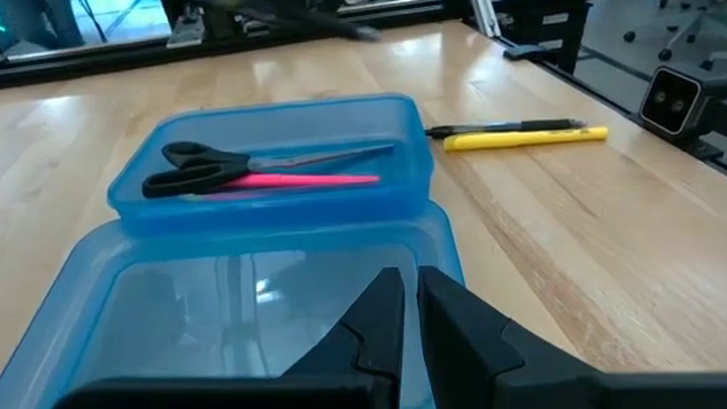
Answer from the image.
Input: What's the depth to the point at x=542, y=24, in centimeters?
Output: About 67.2 centimetres.
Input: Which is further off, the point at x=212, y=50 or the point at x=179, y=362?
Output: The point at x=212, y=50.
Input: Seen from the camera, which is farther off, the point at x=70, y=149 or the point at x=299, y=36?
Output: The point at x=299, y=36.
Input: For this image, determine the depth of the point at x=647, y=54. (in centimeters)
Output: About 232.6 centimetres.
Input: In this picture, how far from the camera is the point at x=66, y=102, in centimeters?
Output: About 51.0 centimetres.
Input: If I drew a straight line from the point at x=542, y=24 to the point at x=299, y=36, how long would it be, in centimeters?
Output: About 37.6 centimetres.
